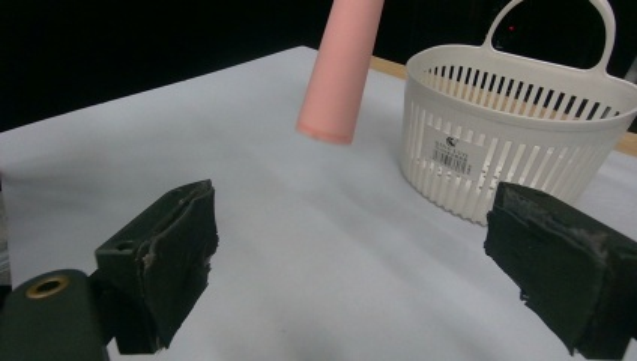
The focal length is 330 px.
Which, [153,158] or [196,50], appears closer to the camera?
[153,158]

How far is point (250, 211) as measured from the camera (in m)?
0.287

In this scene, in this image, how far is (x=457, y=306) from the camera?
20.9 cm

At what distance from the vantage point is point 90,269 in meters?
0.244

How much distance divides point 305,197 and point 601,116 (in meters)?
0.240

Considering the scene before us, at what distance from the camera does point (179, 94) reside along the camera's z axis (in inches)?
19.49

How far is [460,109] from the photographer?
0.705ft

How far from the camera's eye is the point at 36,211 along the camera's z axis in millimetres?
300

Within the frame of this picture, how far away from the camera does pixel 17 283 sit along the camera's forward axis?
23.8cm

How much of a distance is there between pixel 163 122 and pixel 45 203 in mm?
162

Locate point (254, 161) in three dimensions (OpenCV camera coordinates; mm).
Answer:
(-67, -19, 347)

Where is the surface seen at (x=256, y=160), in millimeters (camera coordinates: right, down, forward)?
(-66, -21, 349)

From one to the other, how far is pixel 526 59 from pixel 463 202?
13.4 cm

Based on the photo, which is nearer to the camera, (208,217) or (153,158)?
(208,217)

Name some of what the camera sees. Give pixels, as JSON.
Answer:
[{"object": "loop handle", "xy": [553, 18]}, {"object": "basket", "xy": [519, 113]}, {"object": "brush handle", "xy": [338, 71]}]

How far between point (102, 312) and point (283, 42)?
80.8cm

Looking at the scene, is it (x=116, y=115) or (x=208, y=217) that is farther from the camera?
(x=116, y=115)

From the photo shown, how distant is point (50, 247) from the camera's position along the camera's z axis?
264mm
